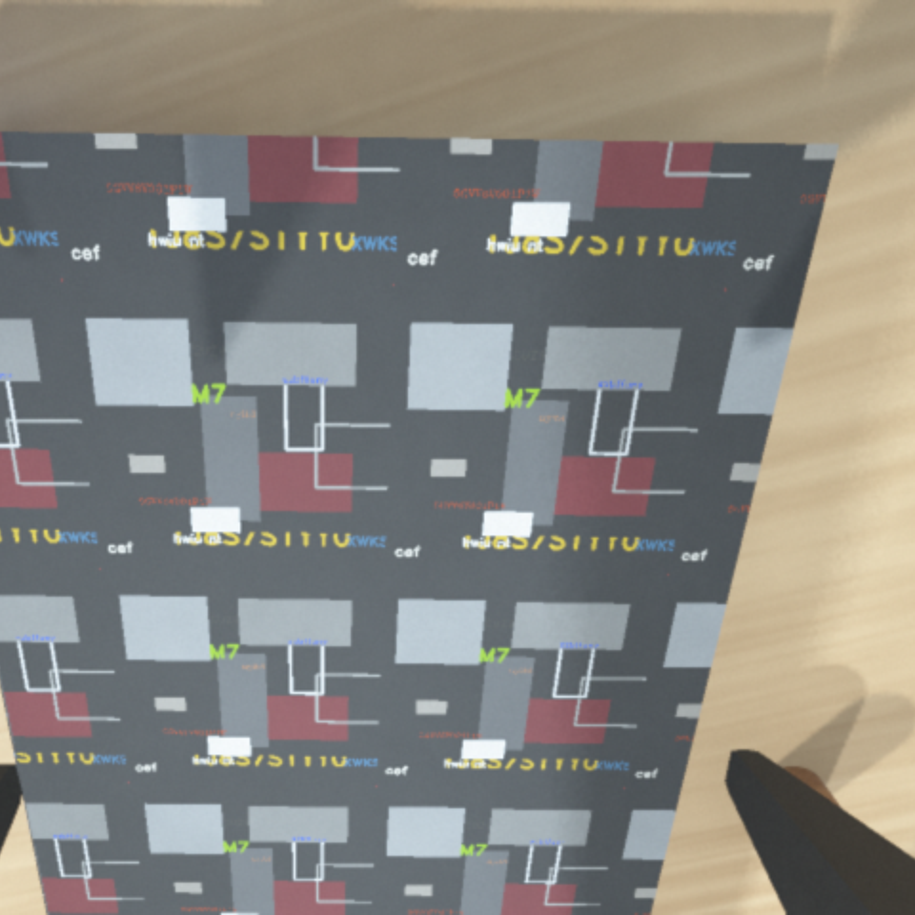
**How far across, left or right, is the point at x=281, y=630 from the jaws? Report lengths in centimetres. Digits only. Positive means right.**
-2

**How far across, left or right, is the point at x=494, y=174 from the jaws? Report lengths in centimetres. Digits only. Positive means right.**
2

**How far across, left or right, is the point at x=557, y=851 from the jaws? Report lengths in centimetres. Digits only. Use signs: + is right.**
5

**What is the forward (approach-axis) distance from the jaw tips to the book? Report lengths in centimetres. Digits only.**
7

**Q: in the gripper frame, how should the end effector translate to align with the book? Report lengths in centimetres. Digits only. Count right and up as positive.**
0, 1

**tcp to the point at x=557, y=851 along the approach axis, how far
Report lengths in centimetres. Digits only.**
7

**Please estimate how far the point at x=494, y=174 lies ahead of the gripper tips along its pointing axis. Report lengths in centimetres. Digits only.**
6

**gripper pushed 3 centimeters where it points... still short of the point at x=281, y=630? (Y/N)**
Y

